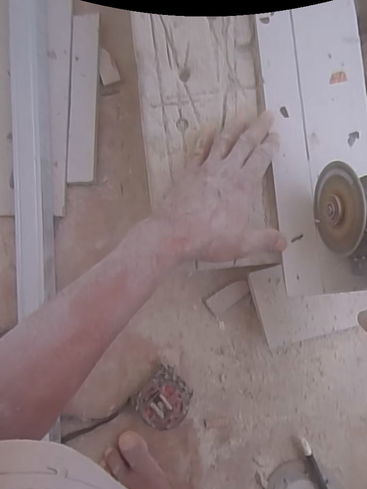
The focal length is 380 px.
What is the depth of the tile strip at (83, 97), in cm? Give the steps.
Opposite edges: (86, 14), (81, 183)
Actual span ≈ 23.1 cm
Span in the image = √((86 − 81)² + (183 − 14)²) = 169 px
Depth = focal length × actual span / span in the image = 380 × 23.1 / 169 = 51.9 cm
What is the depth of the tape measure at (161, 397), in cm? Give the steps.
Opposite edges: (183, 380), (145, 422)
Actual span ≈ 7.1 cm
Span in the image = √((183 − 145)² + (422 − 380)²) = 57 px
Depth = focal length × actual span / span in the image = 380 × 7.1 / 57 = 47.3 cm
